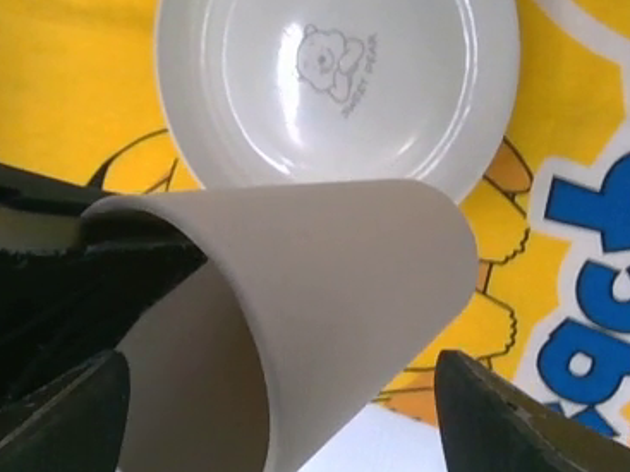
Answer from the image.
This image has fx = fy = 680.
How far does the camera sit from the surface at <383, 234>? approx. 19.9 centimeters
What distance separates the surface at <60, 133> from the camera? approx. 46.3 centimeters
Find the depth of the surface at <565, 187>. approx. 33.0 centimeters
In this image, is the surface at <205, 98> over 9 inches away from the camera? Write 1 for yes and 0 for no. 1
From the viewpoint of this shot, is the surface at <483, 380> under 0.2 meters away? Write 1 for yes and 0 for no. 1
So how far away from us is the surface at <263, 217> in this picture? approx. 16.6 centimeters
